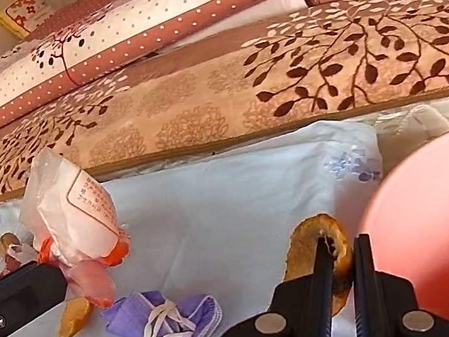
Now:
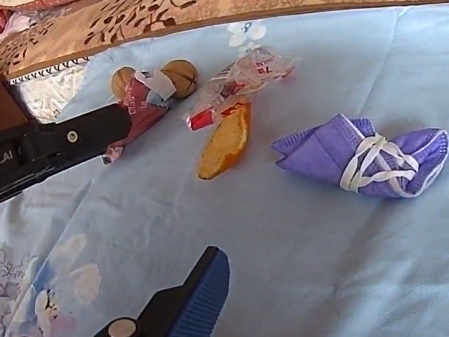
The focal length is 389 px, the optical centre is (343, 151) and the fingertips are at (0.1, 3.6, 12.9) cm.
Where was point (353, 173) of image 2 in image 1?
[150, 336]
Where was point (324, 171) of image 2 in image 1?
[133, 334]
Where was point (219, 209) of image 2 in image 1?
out of view
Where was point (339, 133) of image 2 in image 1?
[135, 305]
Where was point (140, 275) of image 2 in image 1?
out of view
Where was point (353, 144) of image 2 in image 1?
[145, 313]
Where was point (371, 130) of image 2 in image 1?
[161, 299]
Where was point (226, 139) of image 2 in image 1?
[76, 307]
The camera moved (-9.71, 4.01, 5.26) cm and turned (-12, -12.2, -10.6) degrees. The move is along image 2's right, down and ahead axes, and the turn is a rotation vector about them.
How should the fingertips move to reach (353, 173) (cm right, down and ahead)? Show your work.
Match in image 1: (150, 336)
Lens distortion: too large to triangulate
Depth by eye: about 20.0 cm
Right of the camera = (x - centre x) * depth / focal length = (353 - 343) * 20.0 / 389 = 0.5 cm
Down from the camera = (y - centre y) * depth / focal length = (173 - 151) * 20.0 / 389 = 1.1 cm
From the fingertips = (right, down, depth) - fingertips = (0.5, 1.1, 20.0) - (0.1, 3.6, 12.9) = (0.4, -2.5, 7.1) cm
Is that point where the fingertips would close? no
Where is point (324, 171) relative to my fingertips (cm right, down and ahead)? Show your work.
Match in image 1: (133, 334)
Lens distortion: too large to triangulate
Depth by eye: about 20.7 cm
Right of the camera = (x - centre x) * depth / focal length = (324 - 343) * 20.7 / 389 = -1.0 cm
Down from the camera = (y - centre y) * depth / focal length = (171 - 151) * 20.7 / 389 = 1.1 cm
From the fingertips = (right, down, depth) - fingertips = (-1.0, 1.1, 20.7) - (0.1, 3.6, 12.9) = (-1.1, -2.5, 7.8) cm
Is that point where the fingertips would close? no
